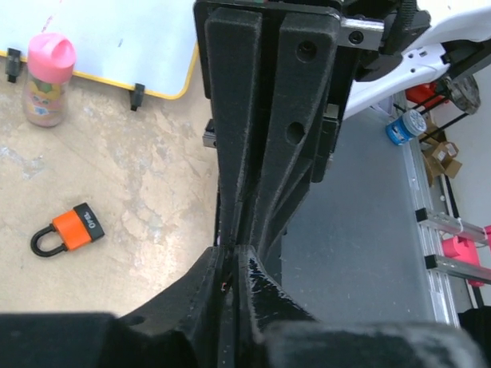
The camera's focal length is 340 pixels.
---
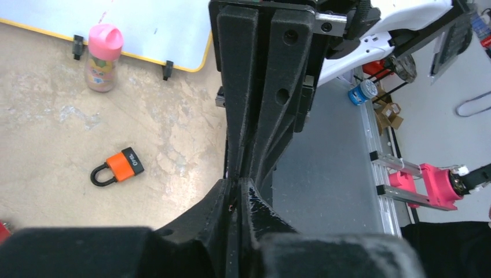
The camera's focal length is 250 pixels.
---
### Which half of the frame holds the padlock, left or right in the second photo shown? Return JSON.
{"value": "left"}

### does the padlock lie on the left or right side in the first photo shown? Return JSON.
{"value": "left"}

